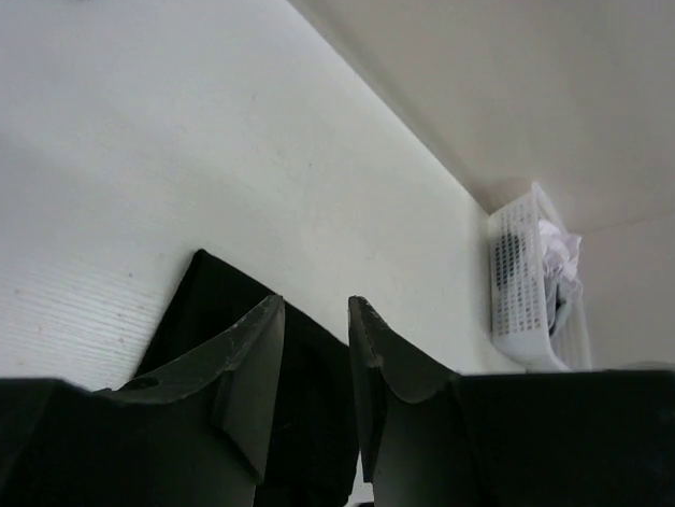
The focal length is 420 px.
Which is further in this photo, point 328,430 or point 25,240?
point 328,430

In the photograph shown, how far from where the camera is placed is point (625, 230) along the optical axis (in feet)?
2.877

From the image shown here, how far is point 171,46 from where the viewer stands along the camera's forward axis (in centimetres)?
36.3

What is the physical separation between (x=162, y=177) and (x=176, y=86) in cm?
8.8

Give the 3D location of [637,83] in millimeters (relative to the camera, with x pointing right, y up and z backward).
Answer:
(410, 232, -579)

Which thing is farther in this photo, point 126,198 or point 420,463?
point 126,198

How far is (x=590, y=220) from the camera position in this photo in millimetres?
887

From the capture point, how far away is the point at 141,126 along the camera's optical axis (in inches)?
12.79

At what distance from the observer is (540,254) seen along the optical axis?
2.362 feet

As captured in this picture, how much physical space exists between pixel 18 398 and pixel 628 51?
0.695 m

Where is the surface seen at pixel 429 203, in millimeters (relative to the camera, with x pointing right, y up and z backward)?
(146, 78, -671)

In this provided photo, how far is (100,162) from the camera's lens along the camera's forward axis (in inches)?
11.59

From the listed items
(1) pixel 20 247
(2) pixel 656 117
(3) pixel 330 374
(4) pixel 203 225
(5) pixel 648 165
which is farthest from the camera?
(5) pixel 648 165

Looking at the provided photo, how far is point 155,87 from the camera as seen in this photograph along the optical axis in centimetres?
34.2

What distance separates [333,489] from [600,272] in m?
0.772

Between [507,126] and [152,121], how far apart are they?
0.559 meters

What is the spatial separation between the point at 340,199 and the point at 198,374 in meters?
0.428

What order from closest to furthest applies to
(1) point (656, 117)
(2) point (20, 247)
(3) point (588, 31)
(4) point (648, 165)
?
1. (2) point (20, 247)
2. (3) point (588, 31)
3. (1) point (656, 117)
4. (4) point (648, 165)

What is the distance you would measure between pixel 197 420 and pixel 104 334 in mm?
252

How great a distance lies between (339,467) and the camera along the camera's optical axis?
0.374 metres

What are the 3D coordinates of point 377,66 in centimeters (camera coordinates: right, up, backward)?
(5.9, 27.2, -61.1)

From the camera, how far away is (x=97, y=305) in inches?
10.71

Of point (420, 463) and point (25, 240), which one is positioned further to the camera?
point (25, 240)
